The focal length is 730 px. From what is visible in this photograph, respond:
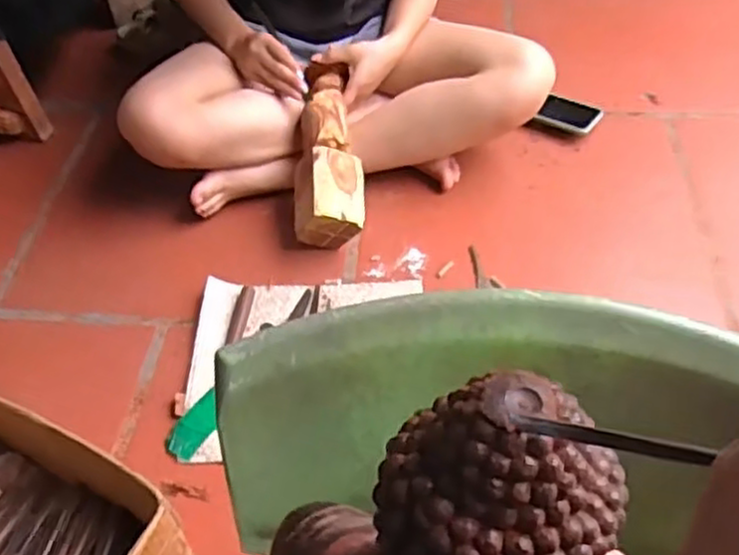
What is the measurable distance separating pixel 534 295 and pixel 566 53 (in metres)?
1.126

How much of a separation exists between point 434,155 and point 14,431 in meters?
0.667

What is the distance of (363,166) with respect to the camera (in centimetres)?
106.0

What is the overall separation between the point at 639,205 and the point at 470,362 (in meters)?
0.836

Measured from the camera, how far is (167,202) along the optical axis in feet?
3.674

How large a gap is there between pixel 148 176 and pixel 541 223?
1.974 ft

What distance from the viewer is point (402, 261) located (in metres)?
1.045

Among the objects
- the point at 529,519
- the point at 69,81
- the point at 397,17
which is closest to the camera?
the point at 529,519

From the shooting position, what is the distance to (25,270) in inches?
40.90

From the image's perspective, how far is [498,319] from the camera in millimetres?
351

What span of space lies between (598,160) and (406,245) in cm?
34.3

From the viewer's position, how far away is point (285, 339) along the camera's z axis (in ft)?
1.163

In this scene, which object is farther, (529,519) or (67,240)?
(67,240)

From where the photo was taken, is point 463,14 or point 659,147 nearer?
point 659,147

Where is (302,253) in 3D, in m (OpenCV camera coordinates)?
(-0.096, -0.035, 1.054)

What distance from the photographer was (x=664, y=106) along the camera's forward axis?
1241mm

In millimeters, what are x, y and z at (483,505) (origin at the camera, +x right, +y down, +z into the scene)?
(23, 47, 149)

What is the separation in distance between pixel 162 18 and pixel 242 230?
22.43 inches

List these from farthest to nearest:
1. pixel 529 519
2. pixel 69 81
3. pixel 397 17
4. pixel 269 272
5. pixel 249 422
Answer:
pixel 69 81 > pixel 397 17 > pixel 269 272 > pixel 249 422 > pixel 529 519

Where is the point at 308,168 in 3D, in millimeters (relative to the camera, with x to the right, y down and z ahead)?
(-84, -151, 1020)

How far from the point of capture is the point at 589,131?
1181 millimetres

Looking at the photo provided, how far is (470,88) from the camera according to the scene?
1018 millimetres

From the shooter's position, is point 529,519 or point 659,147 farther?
point 659,147
